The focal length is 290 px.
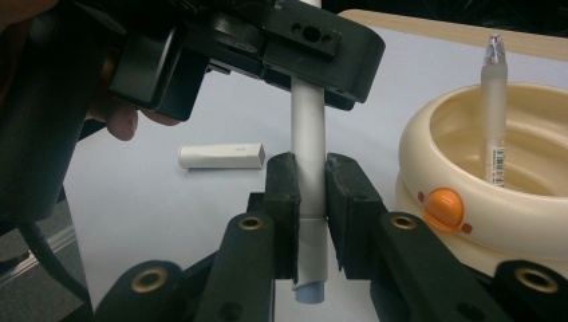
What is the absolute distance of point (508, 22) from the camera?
1.47 metres

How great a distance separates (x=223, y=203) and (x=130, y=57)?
7.39 inches

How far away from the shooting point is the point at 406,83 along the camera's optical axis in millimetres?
343

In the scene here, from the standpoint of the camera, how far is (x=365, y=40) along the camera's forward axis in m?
0.10

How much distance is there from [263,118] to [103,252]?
0.700 feet

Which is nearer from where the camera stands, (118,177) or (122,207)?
(122,207)

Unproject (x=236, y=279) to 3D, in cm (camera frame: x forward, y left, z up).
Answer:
(5.2, 0.8, -2.1)

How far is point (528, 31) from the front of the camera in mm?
1415

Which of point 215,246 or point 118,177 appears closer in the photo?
point 215,246

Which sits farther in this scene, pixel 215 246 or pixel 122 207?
pixel 122 207

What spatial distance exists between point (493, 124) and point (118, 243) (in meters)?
0.30

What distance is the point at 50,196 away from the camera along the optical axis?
112 mm

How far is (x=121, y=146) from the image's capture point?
1.223 ft

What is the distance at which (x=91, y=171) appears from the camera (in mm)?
349

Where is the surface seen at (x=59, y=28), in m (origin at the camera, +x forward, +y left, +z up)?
(0.106, 0.082, 0.049)

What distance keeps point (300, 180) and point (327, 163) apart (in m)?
0.01

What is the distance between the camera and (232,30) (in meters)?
0.09

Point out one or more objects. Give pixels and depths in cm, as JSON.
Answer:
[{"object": "white cap", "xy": [221, 156], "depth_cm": 29.1}, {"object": "cream holder", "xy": [509, 201], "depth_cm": 11.2}]
